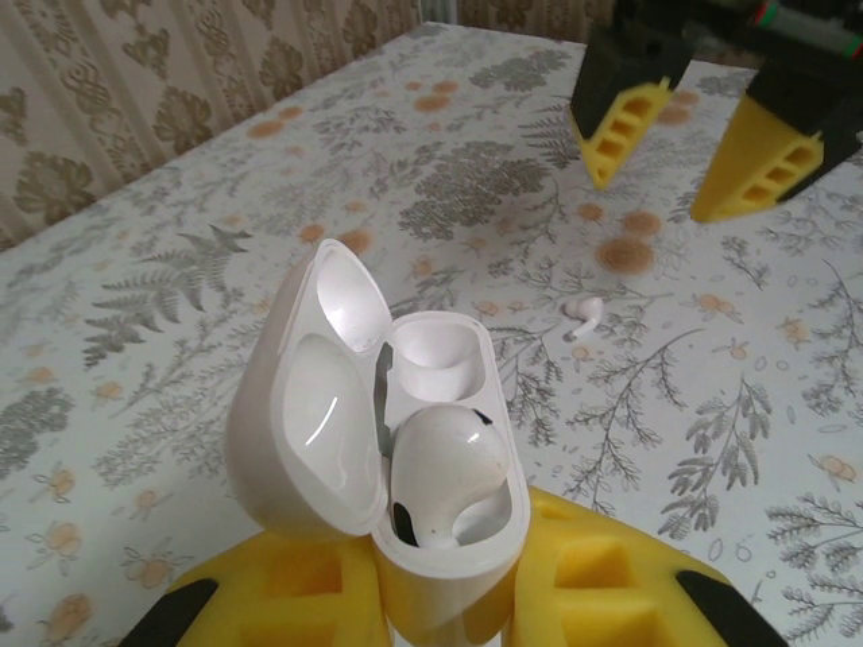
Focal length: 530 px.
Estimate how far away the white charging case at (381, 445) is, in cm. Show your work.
Actual span ≈ 4.0 cm
Endpoints: (247, 368), (526, 529)
Span in the image = √((526 − 247)² + (529 − 368)²) = 322 px
Depth = focal length × actual span / span in the image = 530 × 4.0 / 322 = 6.6 cm
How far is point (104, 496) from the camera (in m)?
0.280
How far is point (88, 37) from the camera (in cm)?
45.4
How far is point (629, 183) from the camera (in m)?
0.427
